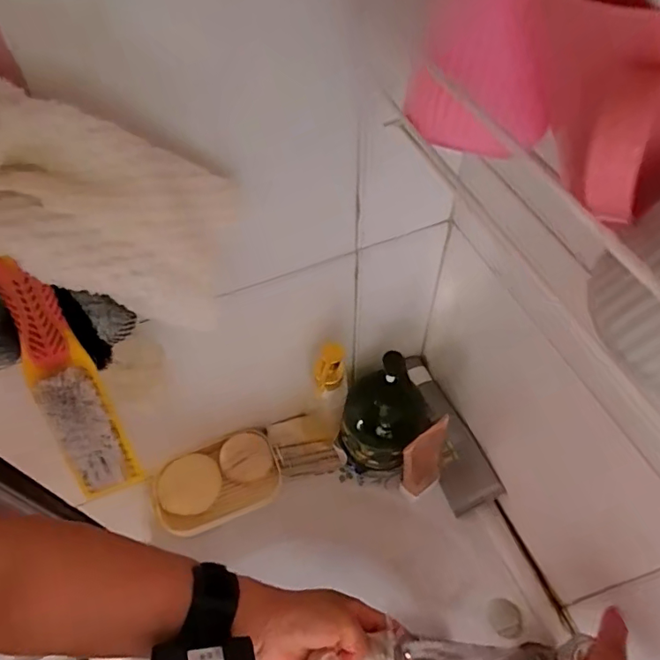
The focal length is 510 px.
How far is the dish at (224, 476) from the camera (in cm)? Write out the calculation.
Edges: (153, 511), (276, 458)
Real size ~ 14.3 cm
Size in pixels = sqrt((276 - 153)**2 + (511 - 458)**2) = 134 px
Distance = focal length * real size / size in pixels = 510 * 14.3 / 134 = 54.4 cm
